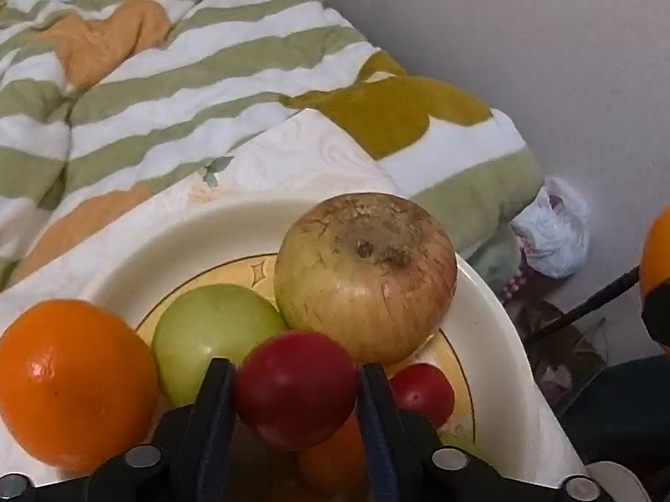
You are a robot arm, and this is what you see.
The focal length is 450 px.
Input: Starting from the centre of the picture, which direction leads toward the orange located at <75, 377>, left or right?
a: left
b: right
Output: a: left
Input: To make the small red fruit located at <299, 380> as far from the camera as the green fruit located at <221, 320>, which way would the small red fruit located at <299, 380> need to move, away from the camera or toward the camera?
a: away from the camera
b: toward the camera
Output: a: away from the camera
Input: After trading the spots of the orange located at <75, 377> and the green fruit located at <221, 320>, which way would the green fruit located at <221, 320> have moved in the picture, left or right?
a: right
b: left
Output: b: left
Input: If a function returns true when its first argument is farther from the camera, does `check(the small red fruit located at <299, 380>, the green fruit located at <221, 320>)` return true?
a: yes
b: no
Output: b: no
